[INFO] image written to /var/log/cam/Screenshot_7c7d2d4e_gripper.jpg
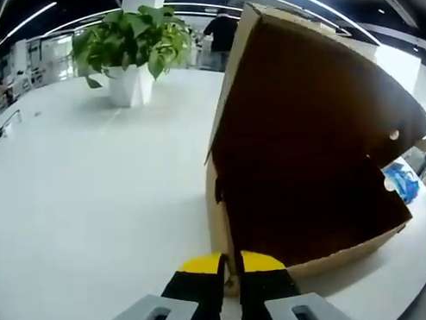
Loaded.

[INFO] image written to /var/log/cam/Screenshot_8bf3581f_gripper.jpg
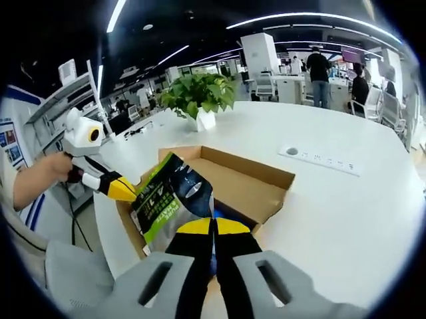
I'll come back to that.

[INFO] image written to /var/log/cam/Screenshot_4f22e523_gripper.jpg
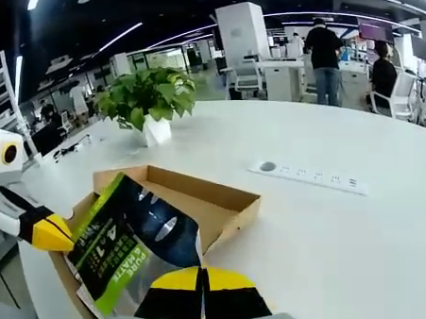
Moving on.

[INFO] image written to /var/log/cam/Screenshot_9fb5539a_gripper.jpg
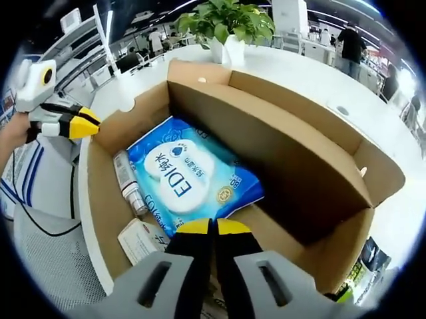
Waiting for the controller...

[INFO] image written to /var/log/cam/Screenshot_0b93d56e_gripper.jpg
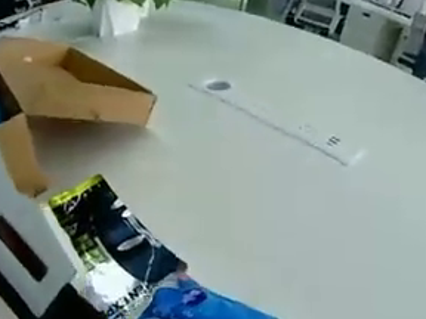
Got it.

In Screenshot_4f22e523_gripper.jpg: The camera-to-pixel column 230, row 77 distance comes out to 349.0 cm.
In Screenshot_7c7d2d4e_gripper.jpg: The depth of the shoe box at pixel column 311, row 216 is 22.7 cm.
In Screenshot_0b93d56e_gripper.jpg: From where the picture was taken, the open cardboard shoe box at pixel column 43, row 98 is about 24.9 cm away.
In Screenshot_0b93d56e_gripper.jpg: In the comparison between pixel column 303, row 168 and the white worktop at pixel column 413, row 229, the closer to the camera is the white worktop at pixel column 413, row 229.
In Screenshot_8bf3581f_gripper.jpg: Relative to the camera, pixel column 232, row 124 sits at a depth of 70.2 cm.
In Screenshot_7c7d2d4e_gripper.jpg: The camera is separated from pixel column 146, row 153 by 32.4 cm.
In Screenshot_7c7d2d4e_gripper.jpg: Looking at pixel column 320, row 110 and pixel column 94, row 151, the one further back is pixel column 94, row 151.
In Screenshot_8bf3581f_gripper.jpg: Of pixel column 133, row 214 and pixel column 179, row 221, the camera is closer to pixel column 179, row 221.
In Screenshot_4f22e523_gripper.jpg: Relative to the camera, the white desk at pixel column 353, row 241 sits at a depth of 24.8 cm.
